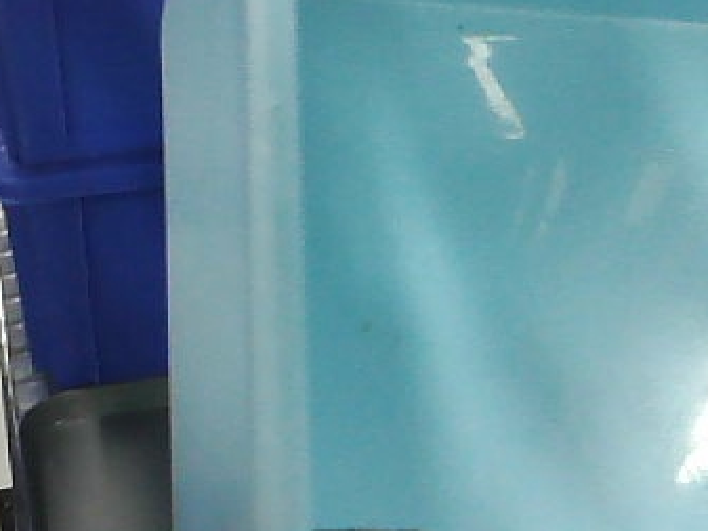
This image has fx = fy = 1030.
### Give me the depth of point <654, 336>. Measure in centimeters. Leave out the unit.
22.2

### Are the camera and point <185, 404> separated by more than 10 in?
no

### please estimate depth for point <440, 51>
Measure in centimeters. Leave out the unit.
23.3

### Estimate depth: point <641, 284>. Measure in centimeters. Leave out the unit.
22.4

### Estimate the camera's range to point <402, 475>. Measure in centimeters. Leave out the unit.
21.2

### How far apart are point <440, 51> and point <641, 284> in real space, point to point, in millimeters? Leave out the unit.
66

